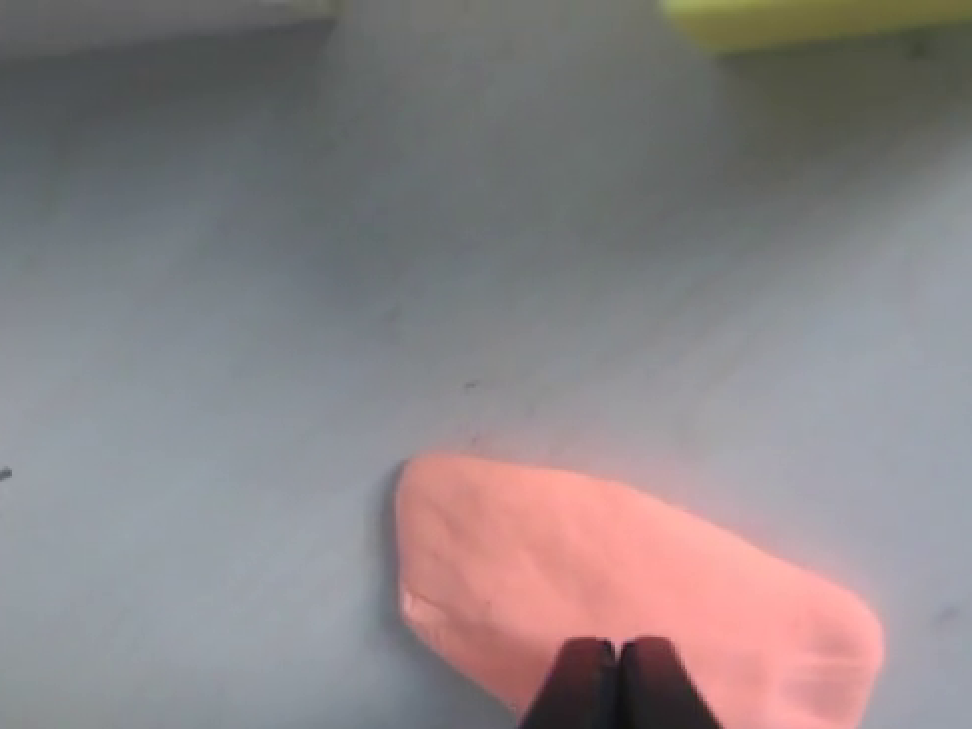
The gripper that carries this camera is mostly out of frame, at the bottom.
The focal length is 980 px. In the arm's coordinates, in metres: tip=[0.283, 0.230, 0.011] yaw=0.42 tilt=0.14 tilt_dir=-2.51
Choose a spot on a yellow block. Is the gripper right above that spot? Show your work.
Yellow block: pixel (724, 34)
Where the gripper would land: (636, 635)
Offset right in the picture ≈ 0.007 m
Offset up in the picture ≈ 0.077 m
Picture right, in the arm's axes = (cos(yaw), sin(yaw)) = (cos(0.42), sin(0.42)) = (0.913, 0.408)
Picture up, in the arm's axes = (-sin(yaw), cos(yaw)) = (-0.408, 0.913)
Move = offset right · picture right + offset up · picture up = 0.007 · (0.913, 0.408) + 0.077 · (-0.408, 0.913) = (-0.025, 0.073) m
Goal = tip + move = (0.283, 0.230) + (-0.025, 0.073) = (0.258, 0.303) m
Length of the move = √((-0.025)² + 0.073²) = 0.077 m
Lined up (within 0.02 m)? 0.077 ≥ 0.02, so no
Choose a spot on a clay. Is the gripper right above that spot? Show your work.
Clay: pixel (520, 558)
Where the gripper would land: (636, 635)
Offset right in the picture ≈ -0.017 m
Offset up in the picture ≈ 0.009 m
Picture right, in the arm's axes = (cos(yaw), sin(yaw)) = (cos(0.42), sin(0.42)) = (0.913, 0.408)
Picture up, in the arm's axes = (-sin(yaw), cos(yaw)) = (-0.408, 0.913)
Move = offset right · picture right + offset up · picture up = -0.017 · (0.913, 0.408) + 0.009 · (-0.408, 0.913) = (-0.019, 0.001) m
Goal = tip + move = (0.283, 0.230) + (-0.019, 0.001) = (0.264, 0.231) m
Length of the move = √((-0.019)² + 0.001²) = 0.019 m
Lined up (within 0.02 m)? 0.019 < 0.02, so yes
